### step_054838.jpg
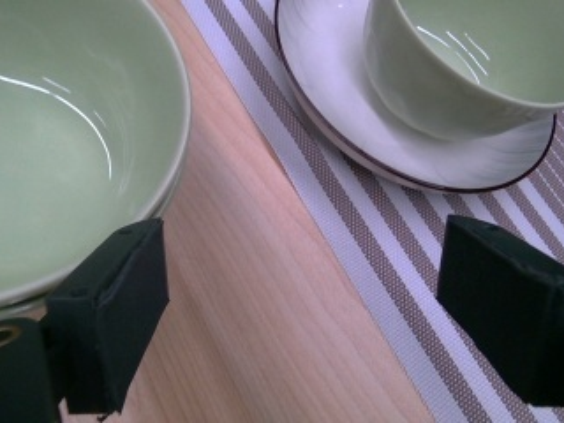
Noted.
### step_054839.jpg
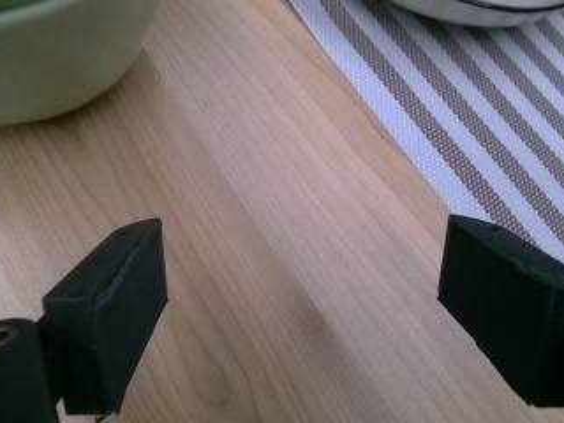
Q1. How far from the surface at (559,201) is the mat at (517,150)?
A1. approx. 0.029 metres

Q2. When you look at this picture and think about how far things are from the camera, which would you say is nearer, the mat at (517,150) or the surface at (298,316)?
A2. the surface at (298,316)

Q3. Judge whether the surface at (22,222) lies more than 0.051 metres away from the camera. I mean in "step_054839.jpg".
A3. yes

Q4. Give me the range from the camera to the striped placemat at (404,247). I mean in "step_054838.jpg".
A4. approx. 0.211 metres

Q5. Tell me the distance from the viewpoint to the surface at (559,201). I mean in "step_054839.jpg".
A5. approx. 0.176 metres

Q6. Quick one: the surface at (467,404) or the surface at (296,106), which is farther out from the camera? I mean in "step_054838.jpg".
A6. the surface at (296,106)

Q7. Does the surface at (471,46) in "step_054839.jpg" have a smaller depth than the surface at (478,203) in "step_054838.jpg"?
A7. yes

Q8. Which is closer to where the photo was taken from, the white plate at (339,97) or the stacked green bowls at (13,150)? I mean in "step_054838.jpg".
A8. the stacked green bowls

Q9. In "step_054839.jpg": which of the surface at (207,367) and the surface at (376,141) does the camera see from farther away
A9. the surface at (376,141)

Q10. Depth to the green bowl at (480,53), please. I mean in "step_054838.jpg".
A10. approx. 0.248 metres

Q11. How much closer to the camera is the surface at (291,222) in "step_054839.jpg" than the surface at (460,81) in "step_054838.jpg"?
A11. 0.022 metres

